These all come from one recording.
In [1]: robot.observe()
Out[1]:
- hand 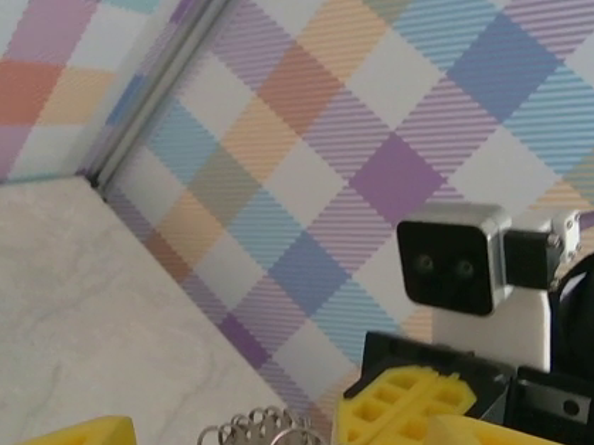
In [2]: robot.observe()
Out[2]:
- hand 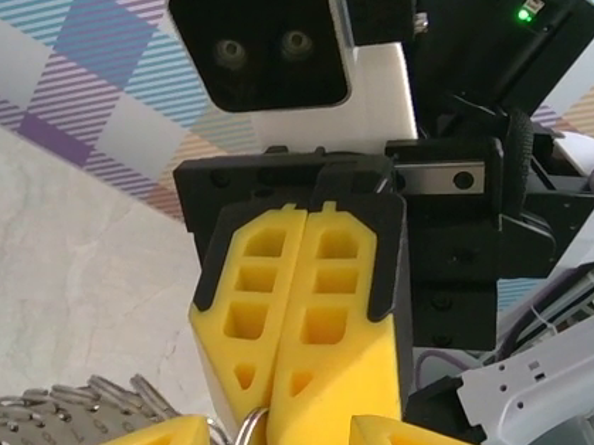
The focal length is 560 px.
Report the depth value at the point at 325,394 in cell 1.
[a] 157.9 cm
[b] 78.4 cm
[b] 78.4 cm
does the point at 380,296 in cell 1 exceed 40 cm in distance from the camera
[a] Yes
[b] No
[a] Yes
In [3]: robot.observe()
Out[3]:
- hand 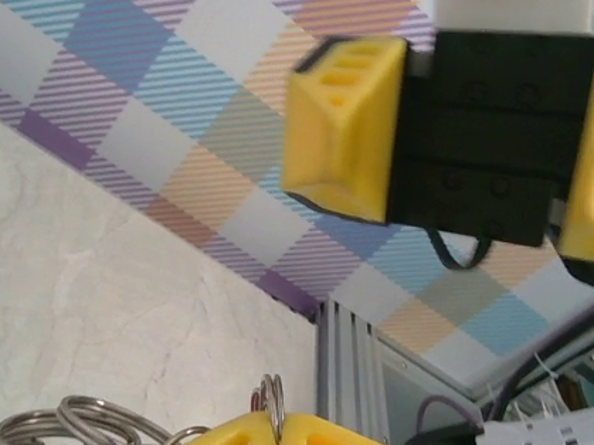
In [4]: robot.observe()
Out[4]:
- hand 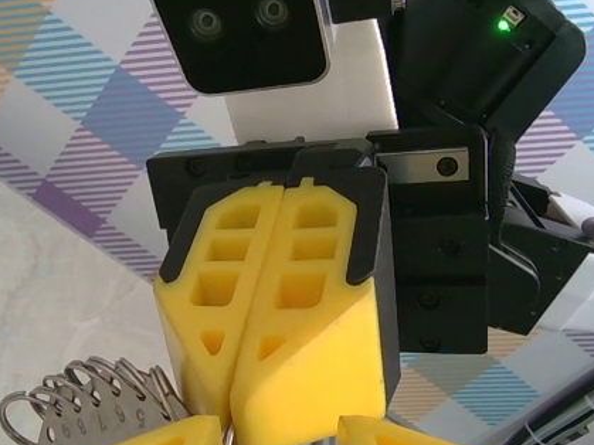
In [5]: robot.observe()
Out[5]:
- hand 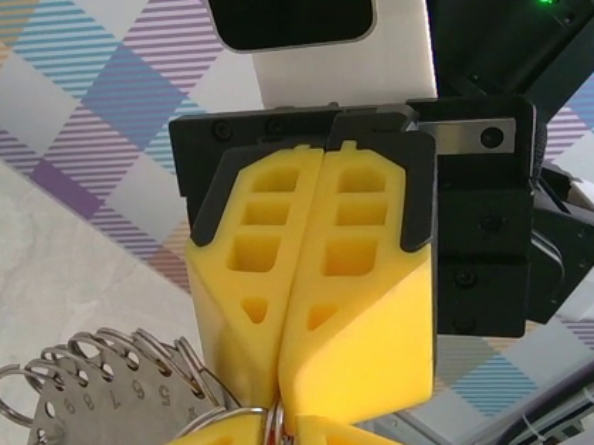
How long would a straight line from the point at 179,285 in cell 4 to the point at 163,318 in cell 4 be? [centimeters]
0.8 cm.
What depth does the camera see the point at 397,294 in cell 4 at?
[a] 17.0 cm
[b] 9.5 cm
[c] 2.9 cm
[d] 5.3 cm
[a] 17.0 cm
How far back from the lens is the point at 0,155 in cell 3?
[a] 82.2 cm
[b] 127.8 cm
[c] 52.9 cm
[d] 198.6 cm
[c] 52.9 cm
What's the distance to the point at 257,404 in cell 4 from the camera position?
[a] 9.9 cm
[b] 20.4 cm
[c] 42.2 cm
[a] 9.9 cm
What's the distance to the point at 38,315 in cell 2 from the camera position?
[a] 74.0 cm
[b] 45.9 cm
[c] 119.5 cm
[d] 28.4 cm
[b] 45.9 cm
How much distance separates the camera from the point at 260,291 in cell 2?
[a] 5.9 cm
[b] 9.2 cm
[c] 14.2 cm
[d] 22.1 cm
[c] 14.2 cm
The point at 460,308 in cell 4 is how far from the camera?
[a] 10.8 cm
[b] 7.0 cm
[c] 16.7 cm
[c] 16.7 cm
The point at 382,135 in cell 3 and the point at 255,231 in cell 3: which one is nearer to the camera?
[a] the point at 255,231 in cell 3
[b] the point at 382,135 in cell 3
[b] the point at 382,135 in cell 3
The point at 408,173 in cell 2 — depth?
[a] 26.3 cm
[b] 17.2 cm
[b] 17.2 cm
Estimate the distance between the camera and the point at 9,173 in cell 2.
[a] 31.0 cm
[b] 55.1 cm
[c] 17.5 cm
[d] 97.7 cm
[b] 55.1 cm
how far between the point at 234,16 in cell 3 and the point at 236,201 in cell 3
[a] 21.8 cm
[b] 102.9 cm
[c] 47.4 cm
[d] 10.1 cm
[a] 21.8 cm
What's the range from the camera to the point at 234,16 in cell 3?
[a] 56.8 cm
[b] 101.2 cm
[a] 56.8 cm
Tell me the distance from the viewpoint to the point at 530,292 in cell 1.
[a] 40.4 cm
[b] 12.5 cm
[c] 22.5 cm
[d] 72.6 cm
[c] 22.5 cm
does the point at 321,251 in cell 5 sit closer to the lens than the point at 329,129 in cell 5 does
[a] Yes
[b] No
[a] Yes
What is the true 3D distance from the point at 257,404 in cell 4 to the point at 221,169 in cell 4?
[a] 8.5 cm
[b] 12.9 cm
[a] 8.5 cm
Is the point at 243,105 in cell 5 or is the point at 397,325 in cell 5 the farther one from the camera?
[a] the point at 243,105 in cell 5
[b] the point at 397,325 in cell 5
[a] the point at 243,105 in cell 5
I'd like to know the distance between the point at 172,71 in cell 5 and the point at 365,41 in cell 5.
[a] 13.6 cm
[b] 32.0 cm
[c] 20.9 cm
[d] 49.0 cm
[d] 49.0 cm
